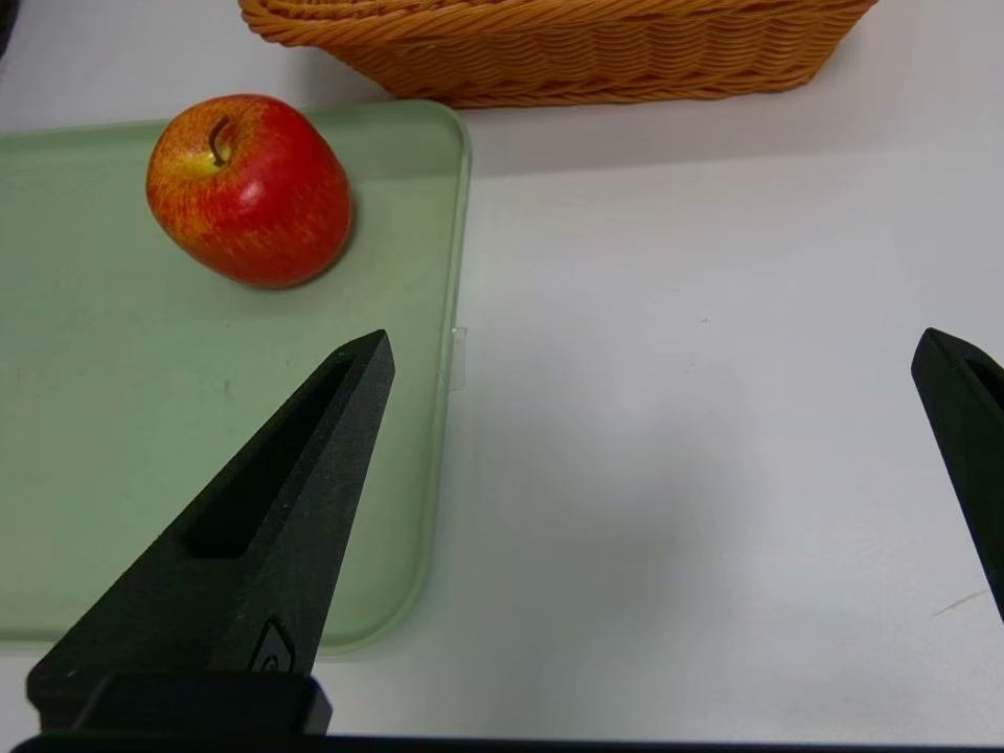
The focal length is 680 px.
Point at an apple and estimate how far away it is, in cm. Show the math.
Position in the image: (245, 179)
Endpoints: (189, 254), (314, 129)
Apparent span = √((314 − 189)² + (254 − 129)²) = 177 px
Real span ≈ 7.3 cm
Depth = focal length × real span / apparent span = 680 × 7.3 / 177 = 28.0 cm
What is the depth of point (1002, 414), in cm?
9.2
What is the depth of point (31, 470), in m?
0.31
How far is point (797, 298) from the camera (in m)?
0.30
